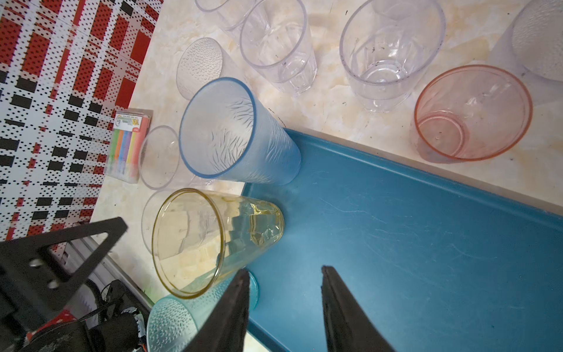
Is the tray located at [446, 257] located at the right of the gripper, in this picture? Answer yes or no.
Yes.
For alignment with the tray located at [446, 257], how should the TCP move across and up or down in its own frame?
The alignment correction needed for the tray located at [446, 257] in the gripper's own frame is 174 millimetres right and 81 millimetres down.
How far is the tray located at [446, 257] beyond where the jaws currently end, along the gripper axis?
For the fingertips to be even with the tray located at [446, 257], the arm must advance 90 millimetres.
